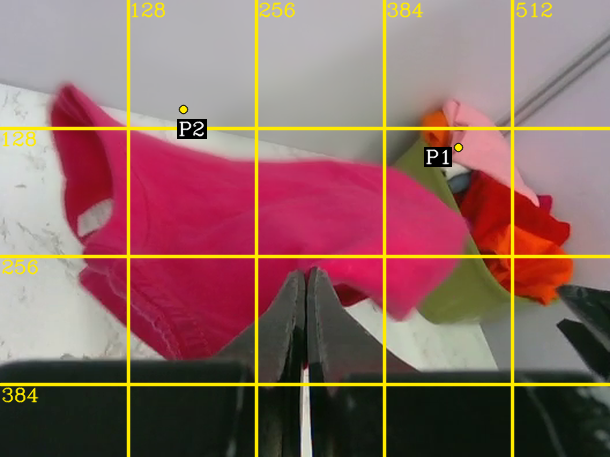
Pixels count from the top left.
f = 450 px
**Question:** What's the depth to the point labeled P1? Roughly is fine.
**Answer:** Roughly 80 cm

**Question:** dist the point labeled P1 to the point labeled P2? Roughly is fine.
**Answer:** Roughly 48 cm

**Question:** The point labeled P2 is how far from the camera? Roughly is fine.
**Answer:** Roughly 75 cm

